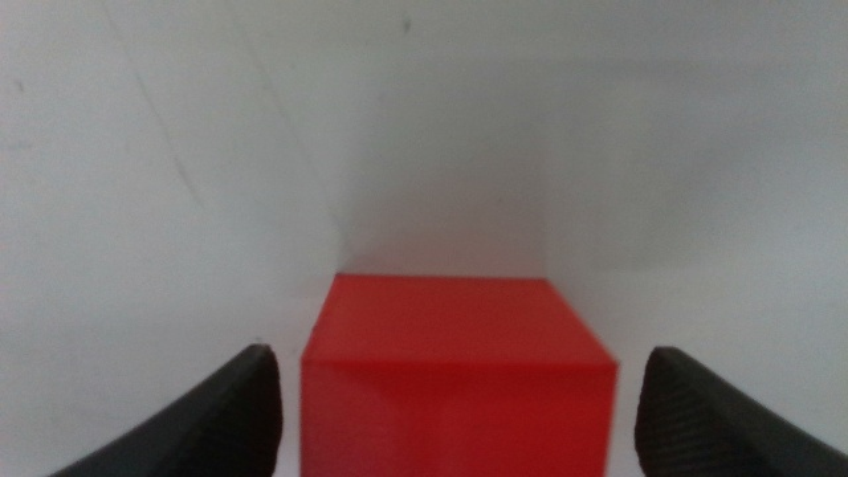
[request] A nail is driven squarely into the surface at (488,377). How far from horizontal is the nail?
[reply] 74 deg
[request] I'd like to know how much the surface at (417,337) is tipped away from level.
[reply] 89 deg
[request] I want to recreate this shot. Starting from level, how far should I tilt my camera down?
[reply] 75 deg
